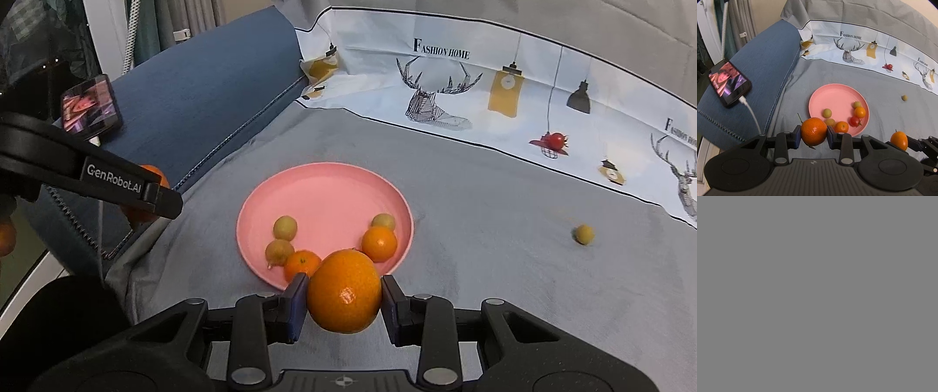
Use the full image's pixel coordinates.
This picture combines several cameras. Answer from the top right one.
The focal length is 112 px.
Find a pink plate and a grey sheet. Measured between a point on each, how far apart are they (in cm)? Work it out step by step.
Pink plate: at (832, 96), depth ≈ 39.0 cm
Grey sheet: at (832, 78), depth ≈ 45.6 cm
Gap in the image plane ≈ 7.8 cm
Depth gap = 45.6 - 39.0 = 6.6 cm
Total distance = √(gap in the image plane² + depth gap²) = √(7.8² + 6.6²) = 10.2 cm
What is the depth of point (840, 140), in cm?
9.7
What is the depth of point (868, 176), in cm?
4.4
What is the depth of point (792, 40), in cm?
42.9
